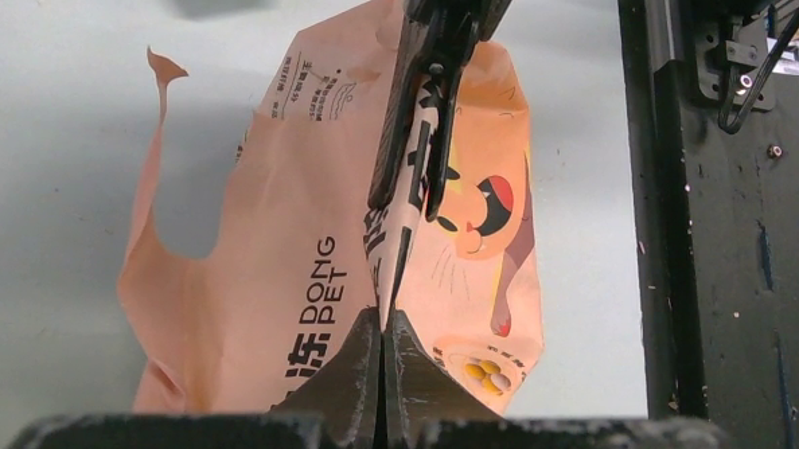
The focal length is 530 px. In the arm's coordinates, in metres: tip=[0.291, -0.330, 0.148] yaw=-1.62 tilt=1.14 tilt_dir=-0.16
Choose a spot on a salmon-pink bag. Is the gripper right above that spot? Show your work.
Salmon-pink bag: pixel (240, 324)
Where the gripper would land: (382, 313)
Offset right in the image: about -0.041 m
Offset up in the image: about 0.000 m
Image right, in the arm's axes = (cos(yaw), sin(yaw)) = (cos(-1.62), sin(-1.62)) = (-0.049, -0.999)
Image up, in the arm's axes = (-sin(yaw), cos(yaw)) = (0.999, -0.049)
Move = offset right * image right + offset up * image up = -0.041 * (-0.049, -0.999) + 0.000 * (0.999, -0.049) = (0.002, 0.041) m
Goal = tip + move = (0.291, -0.330) + (0.002, 0.041) = (0.293, -0.289) m
Distance to move = sqrt(0.002^2 + 0.041^2) = 0.041 m
Lined up (within 0.02 m)? 0.041 >= 0.02, so no
